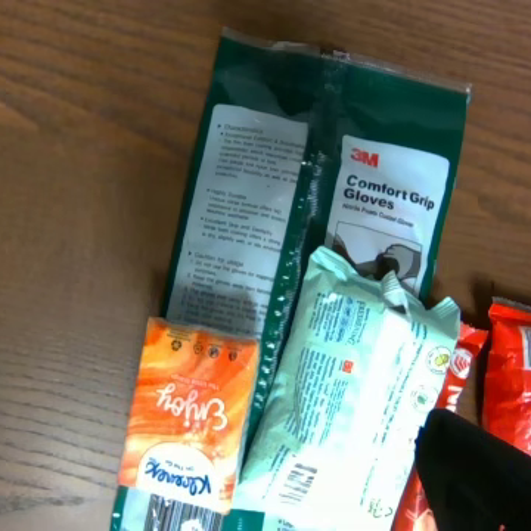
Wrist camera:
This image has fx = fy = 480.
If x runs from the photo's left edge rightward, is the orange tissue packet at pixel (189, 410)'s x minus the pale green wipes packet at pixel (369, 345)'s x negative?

Yes.

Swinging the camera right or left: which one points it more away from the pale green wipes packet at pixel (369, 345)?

Left.

